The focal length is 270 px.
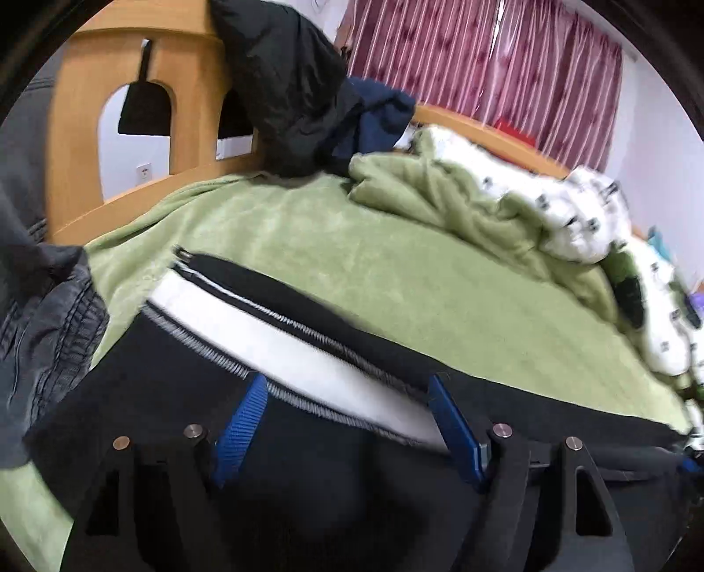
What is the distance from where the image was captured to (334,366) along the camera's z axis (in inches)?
7.78

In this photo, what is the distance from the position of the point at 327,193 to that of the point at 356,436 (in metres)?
0.489

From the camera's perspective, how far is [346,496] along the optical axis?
130 millimetres

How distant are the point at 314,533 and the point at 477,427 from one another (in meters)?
0.112

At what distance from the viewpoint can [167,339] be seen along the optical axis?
0.186 meters

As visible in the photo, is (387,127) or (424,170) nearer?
(424,170)

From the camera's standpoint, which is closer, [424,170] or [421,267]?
[421,267]

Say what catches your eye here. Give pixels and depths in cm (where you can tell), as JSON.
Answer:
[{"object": "pants", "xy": [167, 396], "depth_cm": 14.8}, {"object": "green blanket", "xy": [396, 281], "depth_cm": 32.7}, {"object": "grey garment", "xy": [39, 334]}]

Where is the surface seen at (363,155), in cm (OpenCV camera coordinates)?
(3.5, -32.5, 52.4)

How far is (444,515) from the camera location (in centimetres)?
12.3

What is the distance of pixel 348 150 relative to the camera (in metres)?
0.592

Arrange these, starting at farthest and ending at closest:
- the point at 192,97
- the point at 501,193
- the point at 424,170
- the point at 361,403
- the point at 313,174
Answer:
1. the point at 313,174
2. the point at 424,170
3. the point at 501,193
4. the point at 192,97
5. the point at 361,403

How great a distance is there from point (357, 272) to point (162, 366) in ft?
0.771

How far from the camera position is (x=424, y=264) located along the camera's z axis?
0.377 meters

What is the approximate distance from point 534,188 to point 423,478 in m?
0.512

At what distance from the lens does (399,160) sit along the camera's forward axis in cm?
49.8

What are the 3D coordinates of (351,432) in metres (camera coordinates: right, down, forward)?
(0.003, 0.084, 0.165)

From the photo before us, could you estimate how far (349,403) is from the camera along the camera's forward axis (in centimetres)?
17.9
